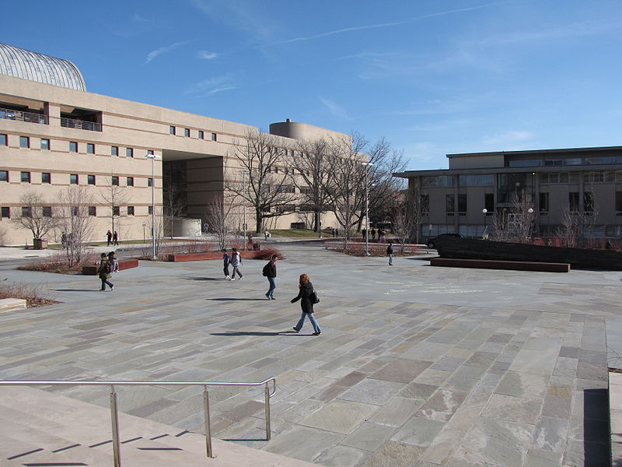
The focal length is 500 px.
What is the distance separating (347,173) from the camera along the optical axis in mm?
67500

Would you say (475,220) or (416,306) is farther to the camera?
(475,220)

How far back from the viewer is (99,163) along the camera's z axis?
5419 centimetres

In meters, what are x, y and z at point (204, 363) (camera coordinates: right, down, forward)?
(-2.05, 2.52, 9.63)

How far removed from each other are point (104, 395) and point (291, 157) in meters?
72.6

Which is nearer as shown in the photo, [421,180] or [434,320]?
[434,320]

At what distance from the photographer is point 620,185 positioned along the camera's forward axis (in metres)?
48.3

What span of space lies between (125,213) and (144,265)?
99.8 feet

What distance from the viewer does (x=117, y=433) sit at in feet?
16.8

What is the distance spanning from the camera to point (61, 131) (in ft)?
165

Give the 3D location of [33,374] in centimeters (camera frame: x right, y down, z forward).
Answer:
(-493, 250, 884)

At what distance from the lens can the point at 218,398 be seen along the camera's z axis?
7.89 m

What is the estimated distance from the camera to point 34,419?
642 cm

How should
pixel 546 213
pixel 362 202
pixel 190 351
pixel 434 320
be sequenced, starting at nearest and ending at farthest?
pixel 190 351 < pixel 434 320 < pixel 546 213 < pixel 362 202

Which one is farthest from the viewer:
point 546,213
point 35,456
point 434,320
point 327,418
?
point 546,213

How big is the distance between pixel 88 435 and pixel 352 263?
26335mm

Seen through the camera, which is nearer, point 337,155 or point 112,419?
point 112,419

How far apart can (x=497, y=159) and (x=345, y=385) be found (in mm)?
53646

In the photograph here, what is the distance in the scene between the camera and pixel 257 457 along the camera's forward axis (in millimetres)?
5668

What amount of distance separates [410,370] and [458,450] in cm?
316

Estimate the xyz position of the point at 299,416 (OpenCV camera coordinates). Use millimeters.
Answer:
(-162, 2628, 7156)

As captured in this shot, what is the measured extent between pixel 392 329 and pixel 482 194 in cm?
4527

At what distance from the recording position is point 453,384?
8.43 metres
